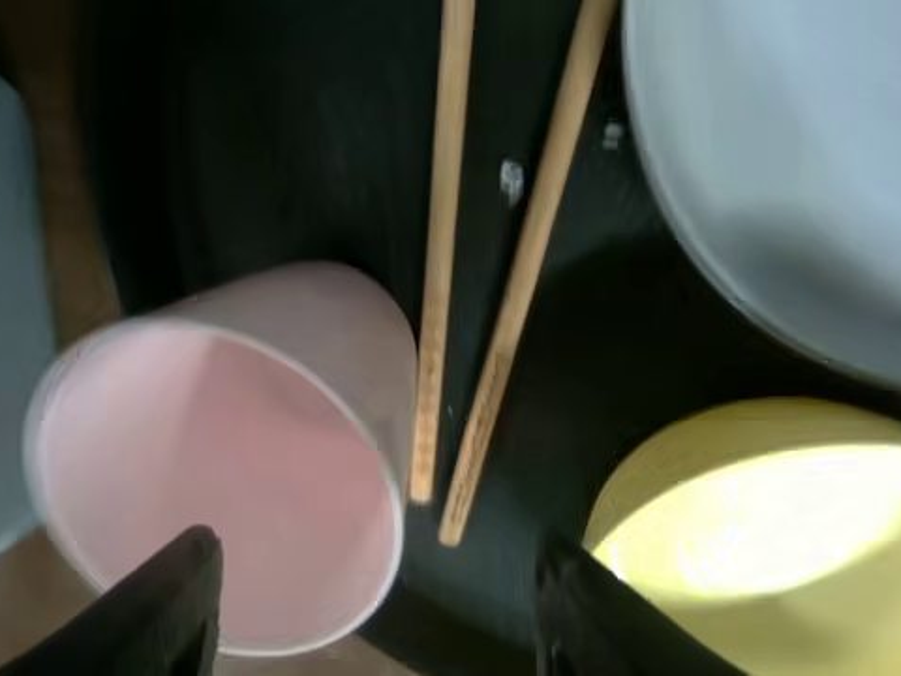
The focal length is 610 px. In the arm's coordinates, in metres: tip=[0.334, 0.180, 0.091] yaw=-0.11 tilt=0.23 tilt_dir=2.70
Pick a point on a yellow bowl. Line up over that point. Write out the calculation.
Yellow bowl: pixel (772, 547)
Going straight down, the gripper lands at: (388, 507)
Offset right in the picture ≈ 0.102 m
Offset up in the picture ≈ -0.057 m
Picture right, in the arm's axes = (cos(yaw), sin(yaw)) = (cos(-0.11), sin(-0.11)) = (0.994, -0.110)
Picture up, in the arm's axes = (-sin(yaw), cos(yaw)) = (0.110, 0.994)
Move = offset right × picture right + offset up × picture up = 0.102 × (0.994, -0.110) + (-0.057) × (0.110, 0.994) = (0.095, -0.068) m
Target = tip + move = (0.334, 0.180) + (0.095, -0.068) = (0.429, 0.112) m
Length of the move = √(0.095² + (-0.068)²) = 0.117 m
Lined up before the move (within 0.02 m)? 0.117 ≥ 0.02, so no
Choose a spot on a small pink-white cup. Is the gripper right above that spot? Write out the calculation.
Small pink-white cup: pixel (229, 472)
Going straight down, the gripper lands at: (388, 507)
Offset right in the picture ≈ -0.047 m
Offset up in the picture ≈ -0.019 m (as if seen from straight overhead; perspective puts the point's pixel above the landing spot)
Picture right, in the arm's axes = (cos(yaw), sin(yaw)) = (cos(-0.11), sin(-0.11)) = (0.994, -0.110)
Picture up, in the arm's axes = (-sin(yaw), cos(yaw)) = (0.110, 0.994)
Move = offset right × picture right + offset up × picture up = -0.047 × (0.994, -0.110) + (-0.019) × (0.110, 0.994) = (-0.049, -0.014) m
Target = tip + move = (0.334, 0.180) + (-0.049, -0.014) = (0.285, 0.166) m
Length of the move = √((-0.049)² + (-0.014)²) = 0.051 m
Lined up (within 0.02 m)? 0.051 ≥ 0.02, so no
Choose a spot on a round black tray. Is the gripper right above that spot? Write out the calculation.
Round black tray: pixel (248, 132)
Going straight down, the gripper lands at: (388, 507)
Offset right in the picture ≈ -0.059 m
Offset up in the picture ≈ 0.060 m
Picture right, in the arm's axes = (cos(yaw), sin(yaw)) = (cos(-0.11), sin(-0.11)) = (0.994, -0.110)
Picture up, in the arm's axes = (-sin(yaw), cos(yaw)) = (0.110, 0.994)
Move = offset right × picture right + offset up × picture up = -0.059 × (0.994, -0.110) + 0.060 × (0.110, 0.994) = (-0.052, 0.066) m
Target = tip + move = (0.334, 0.180) + (-0.052, 0.066) = (0.282, 0.246) m
Length of the move = √((-0.052)² + 0.066²) = 0.084 m
Lined up (within 0.02 m)? 0.084 ≥ 0.02, so no
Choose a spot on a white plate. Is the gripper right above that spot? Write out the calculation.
White plate: pixel (828, 171)
Going straight down, the gripper lands at: (388, 507)
Offset right in the picture ≈ 0.091 m
Offset up in the picture ≈ 0.052 m
Picture right, in the arm's axes = (cos(yaw), sin(yaw)) = (cos(-0.11), sin(-0.11)) = (0.994, -0.110)
Picture up, in the arm's axes = (-sin(yaw), cos(yaw)) = (0.110, 0.994)
Move = offset right × picture right + offset up × picture up = 0.091 × (0.994, -0.110) + 0.052 × (0.110, 0.994) = (0.096, 0.042) m
Target = tip + move = (0.334, 0.180) + (0.096, 0.042) = (0.430, 0.222) m
Length of the move = √(0.096² + 0.042²) = 0.105 m
Lined up (within 0.02 m)? 0.105 ≥ 0.02, so no
